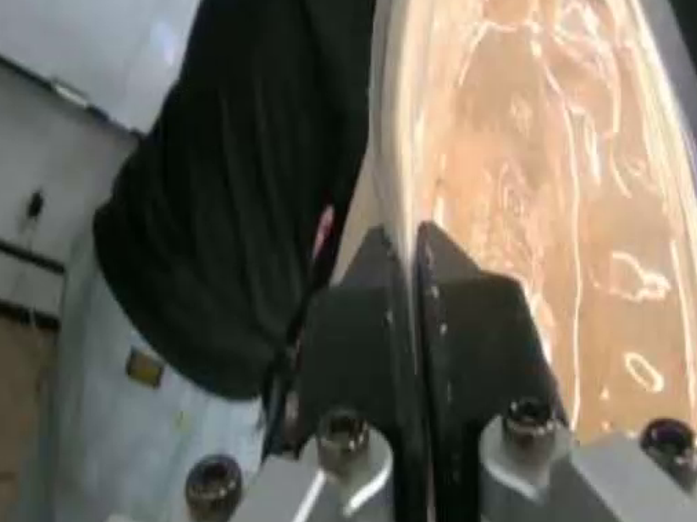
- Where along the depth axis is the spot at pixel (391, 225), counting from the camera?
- 14.4 centimeters.
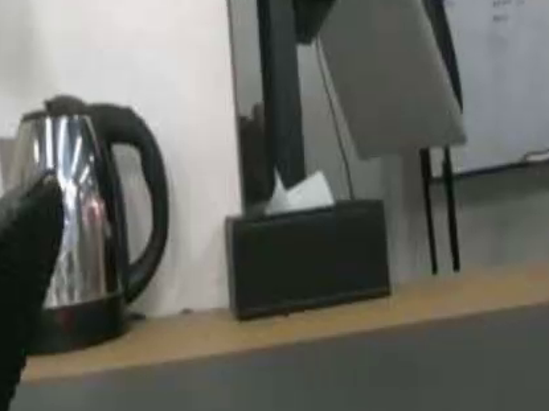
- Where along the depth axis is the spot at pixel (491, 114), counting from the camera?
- 294.2 centimeters.
